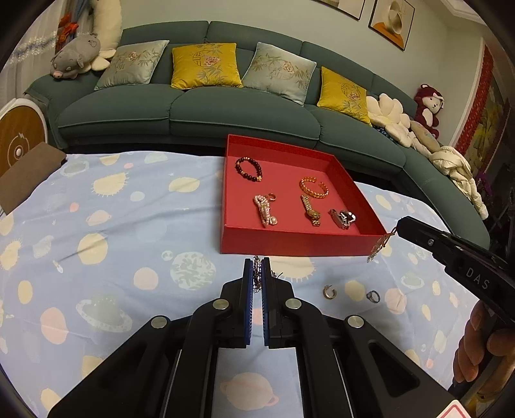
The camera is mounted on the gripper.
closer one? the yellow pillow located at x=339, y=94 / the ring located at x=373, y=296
The ring.
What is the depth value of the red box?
~41.5 centimetres.
